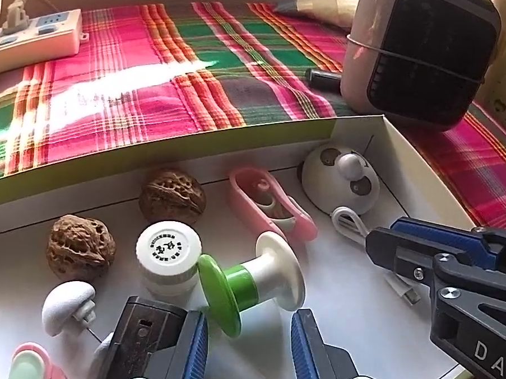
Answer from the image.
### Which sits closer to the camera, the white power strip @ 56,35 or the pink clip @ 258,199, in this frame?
The pink clip.

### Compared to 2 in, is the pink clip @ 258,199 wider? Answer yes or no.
No.

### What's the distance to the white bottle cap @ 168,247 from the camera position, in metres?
0.135 m.

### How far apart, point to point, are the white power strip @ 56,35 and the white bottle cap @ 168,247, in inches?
9.9 in.

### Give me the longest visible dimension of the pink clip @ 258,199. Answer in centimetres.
4.5 cm.

